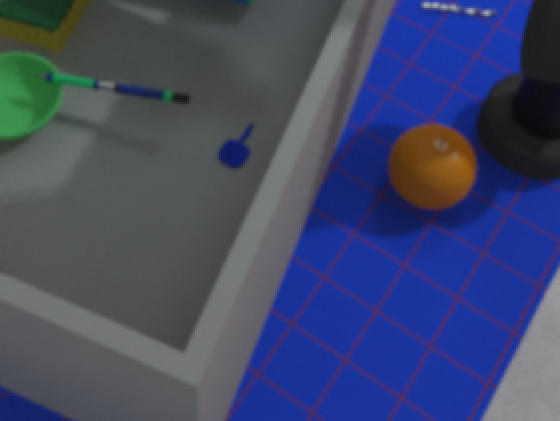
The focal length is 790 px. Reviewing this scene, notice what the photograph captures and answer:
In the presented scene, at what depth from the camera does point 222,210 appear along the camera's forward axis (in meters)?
0.654

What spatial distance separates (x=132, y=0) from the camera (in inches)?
29.76

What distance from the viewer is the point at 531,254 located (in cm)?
66.2

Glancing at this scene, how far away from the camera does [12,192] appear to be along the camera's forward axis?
646mm

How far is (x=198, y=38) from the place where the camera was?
2.424 ft

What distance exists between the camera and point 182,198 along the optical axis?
0.656m

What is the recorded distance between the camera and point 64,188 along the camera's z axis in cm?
65.1
